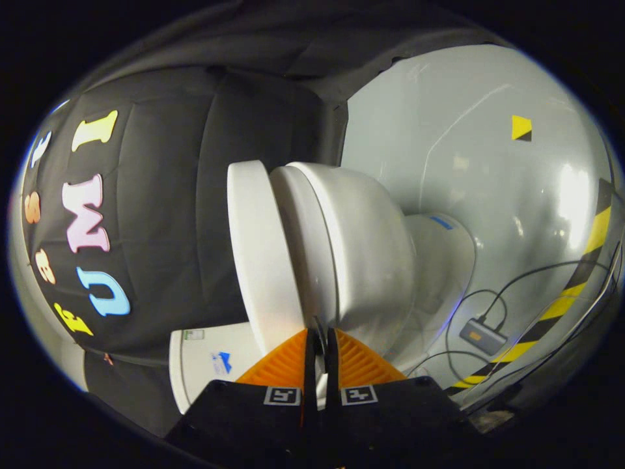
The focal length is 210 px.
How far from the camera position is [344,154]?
0.801 metres

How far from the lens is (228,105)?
0.614m

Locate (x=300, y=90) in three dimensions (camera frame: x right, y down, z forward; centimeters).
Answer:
(-6.1, -70.9, 70.9)

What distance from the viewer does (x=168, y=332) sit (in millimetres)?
840

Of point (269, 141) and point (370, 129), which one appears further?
point (269, 141)

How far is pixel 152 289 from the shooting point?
0.729 metres

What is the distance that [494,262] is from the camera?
0.840 feet

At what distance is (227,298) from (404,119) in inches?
41.71

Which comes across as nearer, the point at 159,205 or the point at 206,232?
the point at 159,205

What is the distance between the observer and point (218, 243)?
2.639 feet

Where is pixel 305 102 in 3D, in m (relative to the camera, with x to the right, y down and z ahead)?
(-0.037, -0.646, 0.744)

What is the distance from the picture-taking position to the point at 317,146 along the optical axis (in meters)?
0.838

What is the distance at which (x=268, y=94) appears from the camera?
659 mm

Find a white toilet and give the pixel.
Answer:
(356,254)

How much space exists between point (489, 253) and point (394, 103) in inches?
19.91

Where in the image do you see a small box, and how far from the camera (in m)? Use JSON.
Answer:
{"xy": [482, 335], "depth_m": 0.224}

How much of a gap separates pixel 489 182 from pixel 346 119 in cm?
66.9

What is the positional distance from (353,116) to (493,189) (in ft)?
2.044

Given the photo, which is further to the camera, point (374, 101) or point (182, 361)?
point (374, 101)
